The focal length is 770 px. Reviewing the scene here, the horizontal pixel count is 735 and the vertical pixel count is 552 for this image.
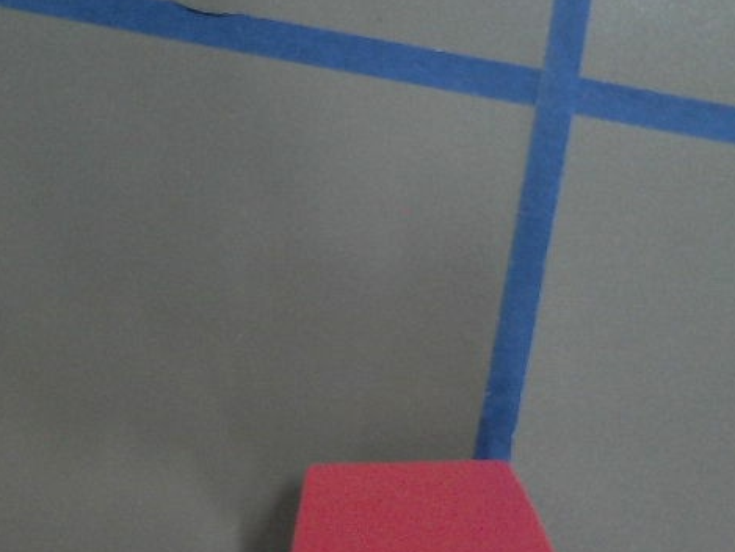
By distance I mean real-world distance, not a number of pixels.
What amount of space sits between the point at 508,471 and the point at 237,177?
10.2cm

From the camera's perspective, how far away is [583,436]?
0.667 feet

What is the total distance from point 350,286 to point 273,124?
0.155 ft

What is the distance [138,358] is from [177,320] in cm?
1.4

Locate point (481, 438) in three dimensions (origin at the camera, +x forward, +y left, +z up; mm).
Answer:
(205, -31, -43)

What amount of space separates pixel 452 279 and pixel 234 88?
0.08 meters

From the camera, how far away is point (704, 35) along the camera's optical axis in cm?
19.8

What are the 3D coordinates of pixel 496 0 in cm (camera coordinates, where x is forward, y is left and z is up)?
(20.1, -3.4, 7.4)

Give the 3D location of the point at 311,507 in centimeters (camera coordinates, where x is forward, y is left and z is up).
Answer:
(17.2, 1.2, -5.1)

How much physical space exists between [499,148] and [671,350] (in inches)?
2.82

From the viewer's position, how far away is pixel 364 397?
20.6cm

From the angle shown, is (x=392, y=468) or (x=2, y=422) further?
(x=2, y=422)

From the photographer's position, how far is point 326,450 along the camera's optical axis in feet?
0.68

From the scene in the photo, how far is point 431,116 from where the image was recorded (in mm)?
203

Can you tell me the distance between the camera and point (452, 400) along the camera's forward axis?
0.672 ft

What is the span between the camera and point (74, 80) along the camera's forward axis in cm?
20.6

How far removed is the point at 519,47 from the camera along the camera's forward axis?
20.1 cm

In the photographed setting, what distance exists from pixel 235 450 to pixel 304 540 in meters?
0.05

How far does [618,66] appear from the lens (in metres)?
0.20
